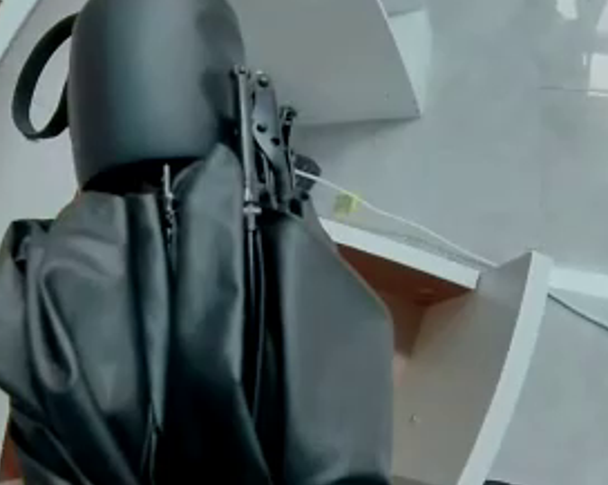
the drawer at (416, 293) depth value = 0.279 meters
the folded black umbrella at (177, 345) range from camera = 0.061 meters
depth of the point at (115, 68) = 0.085 meters
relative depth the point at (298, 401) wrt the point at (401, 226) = -0.754 meters
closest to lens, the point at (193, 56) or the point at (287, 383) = the point at (287, 383)
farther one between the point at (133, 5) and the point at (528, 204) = the point at (528, 204)
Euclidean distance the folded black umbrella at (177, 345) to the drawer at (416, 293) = 0.250 meters
